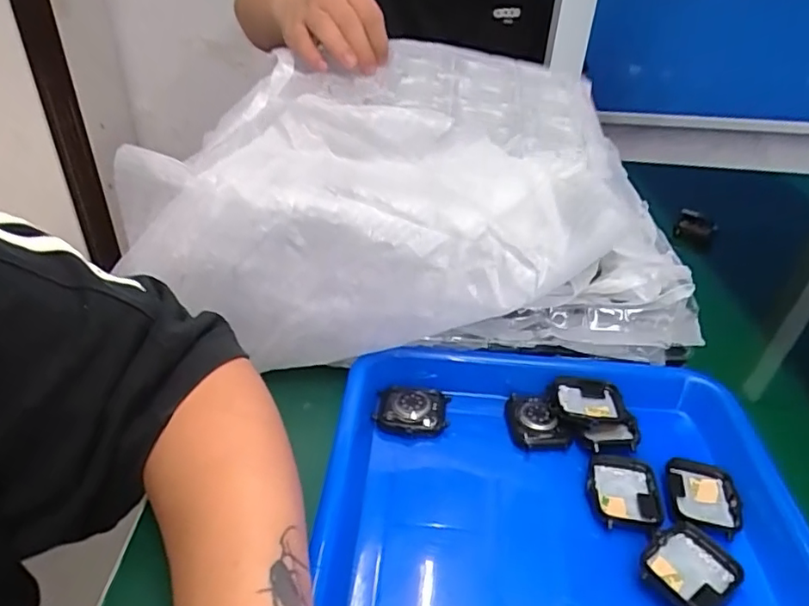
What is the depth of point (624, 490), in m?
0.324
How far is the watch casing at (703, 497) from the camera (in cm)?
33.0
